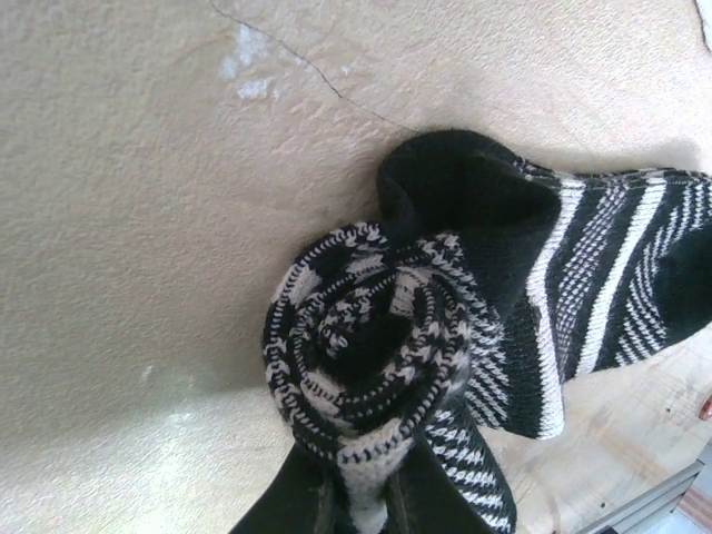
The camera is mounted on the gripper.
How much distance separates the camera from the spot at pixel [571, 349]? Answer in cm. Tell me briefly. Close to 15.4 cm.
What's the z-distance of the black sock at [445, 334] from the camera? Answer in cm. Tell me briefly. 7.6 cm.
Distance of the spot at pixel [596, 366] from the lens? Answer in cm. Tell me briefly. 16.7 cm.
